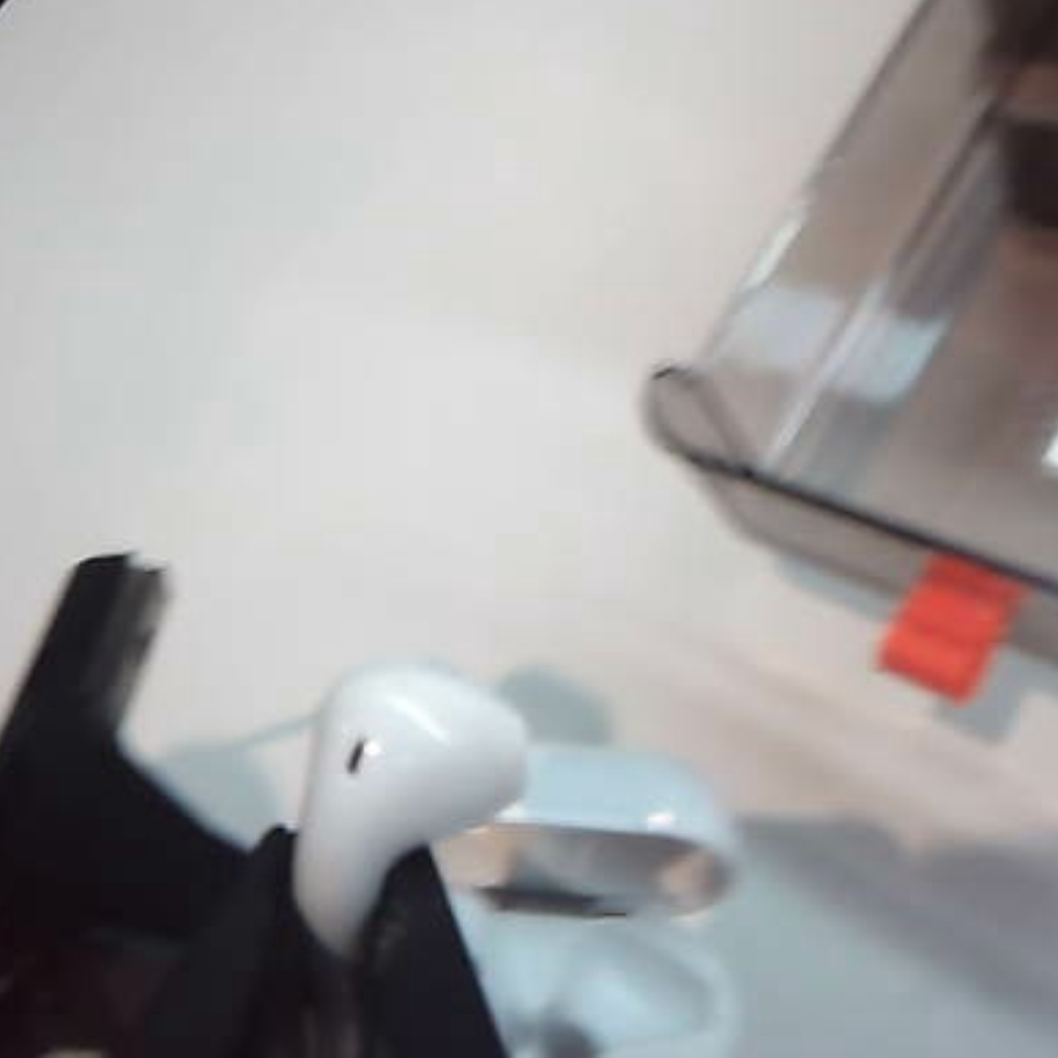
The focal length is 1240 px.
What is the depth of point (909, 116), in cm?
26.9
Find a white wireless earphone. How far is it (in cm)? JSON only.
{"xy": [395, 785], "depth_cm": 9.0}
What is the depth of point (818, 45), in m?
0.411
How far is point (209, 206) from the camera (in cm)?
53.4
